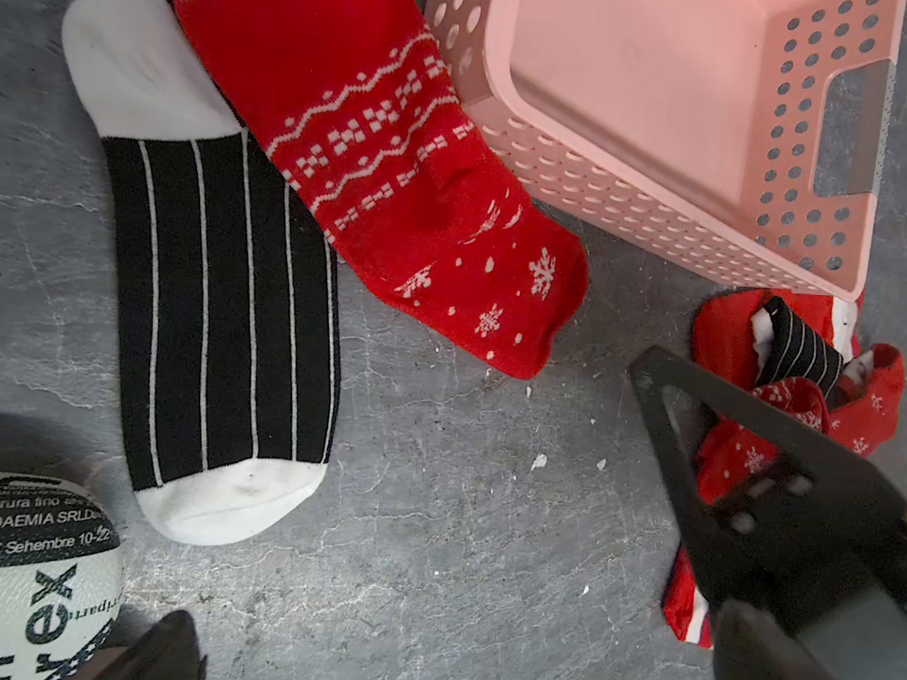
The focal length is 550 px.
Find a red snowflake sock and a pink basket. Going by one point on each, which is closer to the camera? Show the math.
Red snowflake sock: pixel (298, 15), depth: about 19.6 cm
Pink basket: pixel (654, 4), depth: about 33.0 cm
Compare the depths: 19.6 < 33.0
Closer: red snowflake sock
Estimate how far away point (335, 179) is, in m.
0.213
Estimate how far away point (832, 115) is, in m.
0.381
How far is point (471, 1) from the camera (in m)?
0.206
